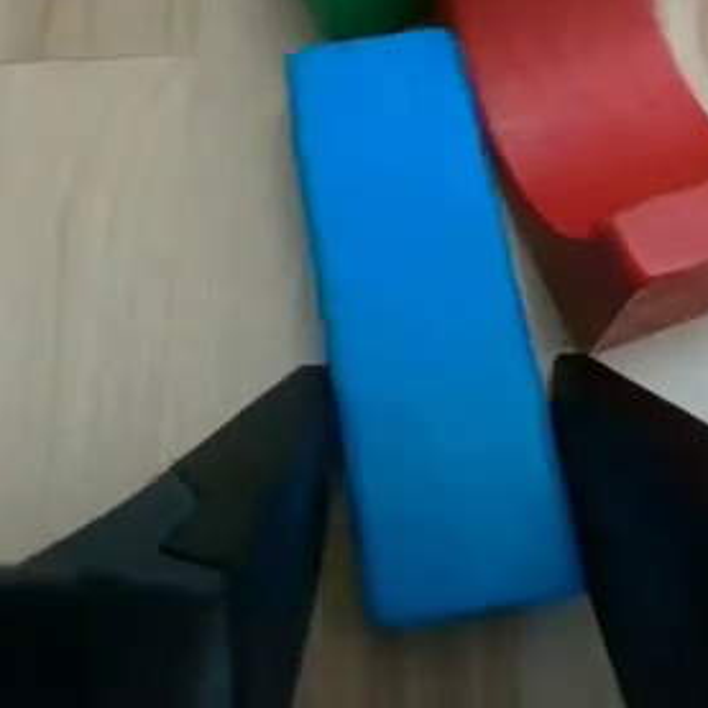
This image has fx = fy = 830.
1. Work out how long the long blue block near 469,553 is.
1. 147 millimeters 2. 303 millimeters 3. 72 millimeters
3
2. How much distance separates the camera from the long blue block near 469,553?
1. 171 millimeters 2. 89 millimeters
2
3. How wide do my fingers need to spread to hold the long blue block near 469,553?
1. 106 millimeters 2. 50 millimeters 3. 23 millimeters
3
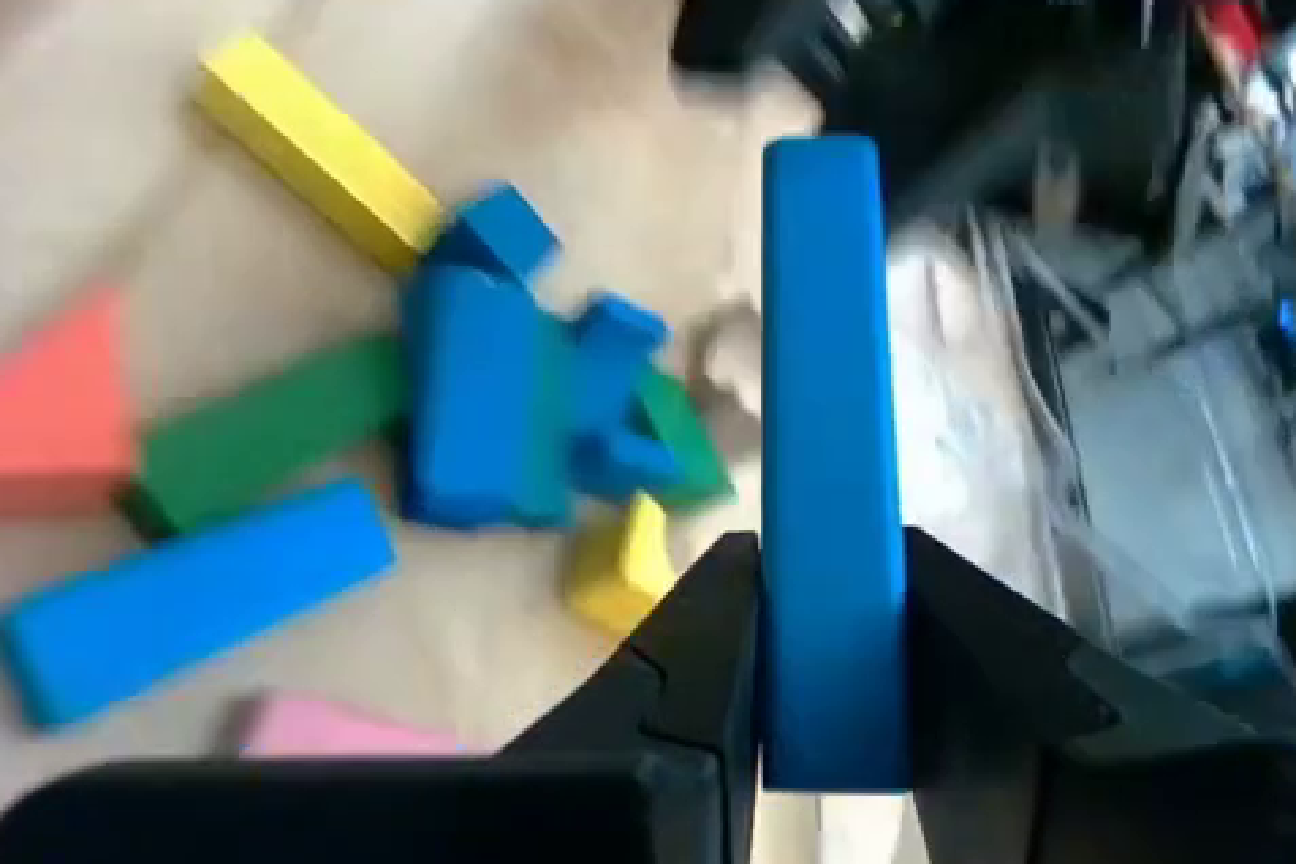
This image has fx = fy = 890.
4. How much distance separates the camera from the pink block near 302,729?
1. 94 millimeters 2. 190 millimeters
2
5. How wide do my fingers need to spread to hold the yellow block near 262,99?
25 millimeters
